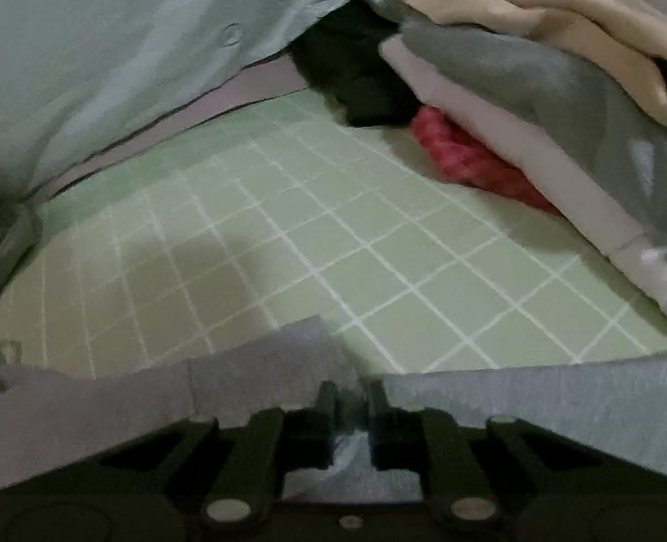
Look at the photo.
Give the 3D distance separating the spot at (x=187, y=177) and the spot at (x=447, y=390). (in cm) 29.5
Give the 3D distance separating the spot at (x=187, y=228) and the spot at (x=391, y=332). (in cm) 18.0
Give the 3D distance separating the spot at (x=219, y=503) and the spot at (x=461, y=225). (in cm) 24.5
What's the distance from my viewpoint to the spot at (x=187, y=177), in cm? 36.4
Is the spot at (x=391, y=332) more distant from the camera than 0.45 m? no
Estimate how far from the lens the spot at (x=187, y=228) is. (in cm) 30.7
